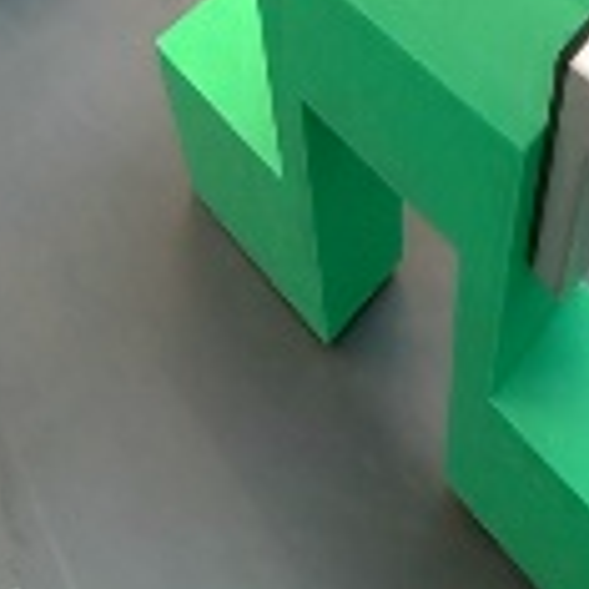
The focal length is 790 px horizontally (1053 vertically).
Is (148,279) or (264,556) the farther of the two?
(148,279)

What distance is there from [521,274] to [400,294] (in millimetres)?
89

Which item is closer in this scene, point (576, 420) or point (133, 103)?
point (576, 420)

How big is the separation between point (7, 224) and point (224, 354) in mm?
75

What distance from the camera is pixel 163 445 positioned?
8.30 inches

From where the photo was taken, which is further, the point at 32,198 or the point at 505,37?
the point at 32,198

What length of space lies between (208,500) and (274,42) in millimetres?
92

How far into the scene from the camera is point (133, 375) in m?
0.220

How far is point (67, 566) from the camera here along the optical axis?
0.658 ft

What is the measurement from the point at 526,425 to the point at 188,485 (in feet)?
0.298

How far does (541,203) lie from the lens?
122 millimetres

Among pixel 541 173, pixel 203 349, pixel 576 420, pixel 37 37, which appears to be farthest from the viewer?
pixel 37 37

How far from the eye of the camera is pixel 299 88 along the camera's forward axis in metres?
0.157

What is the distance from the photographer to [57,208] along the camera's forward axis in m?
0.243

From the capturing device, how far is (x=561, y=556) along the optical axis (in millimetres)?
165

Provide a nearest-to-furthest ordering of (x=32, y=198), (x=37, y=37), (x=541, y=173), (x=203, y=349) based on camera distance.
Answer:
(x=541, y=173) < (x=203, y=349) < (x=32, y=198) < (x=37, y=37)

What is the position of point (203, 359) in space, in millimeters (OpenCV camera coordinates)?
(-24, 13, 220)

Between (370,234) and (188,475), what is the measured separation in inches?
2.61

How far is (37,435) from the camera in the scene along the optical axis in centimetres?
21.5

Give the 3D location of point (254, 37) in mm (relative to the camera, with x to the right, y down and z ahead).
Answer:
(-10, -51, 208)

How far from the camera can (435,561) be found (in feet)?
0.631

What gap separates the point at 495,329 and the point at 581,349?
0.030 m

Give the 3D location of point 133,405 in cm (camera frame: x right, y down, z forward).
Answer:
(-4.2, 2.2, 21.6)
